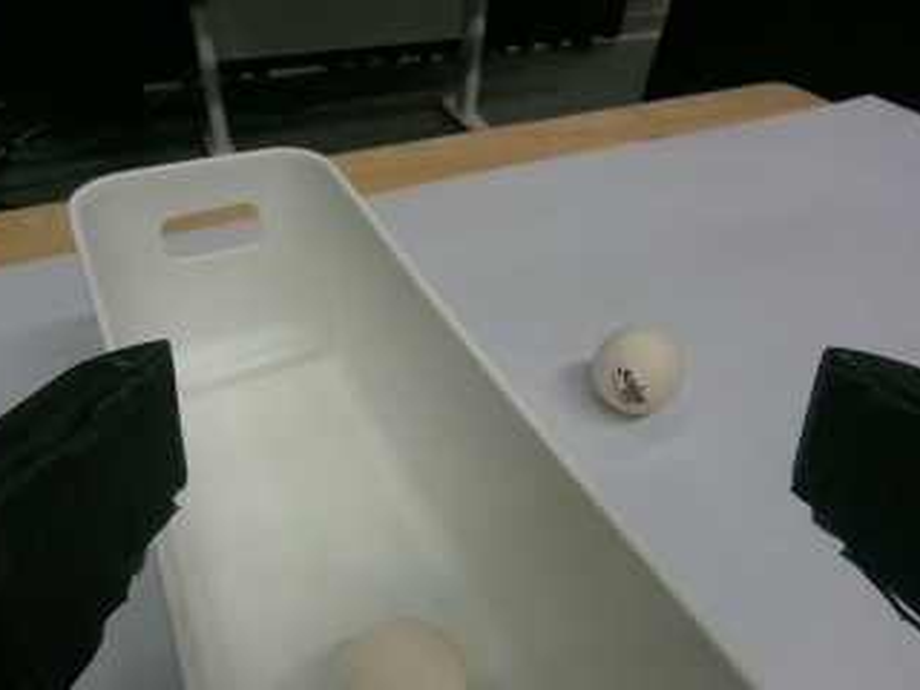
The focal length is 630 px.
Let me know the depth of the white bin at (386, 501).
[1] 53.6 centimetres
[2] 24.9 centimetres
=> [2]
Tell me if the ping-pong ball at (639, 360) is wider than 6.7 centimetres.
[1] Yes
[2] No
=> [2]
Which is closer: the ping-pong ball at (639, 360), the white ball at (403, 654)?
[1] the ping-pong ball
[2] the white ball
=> [2]
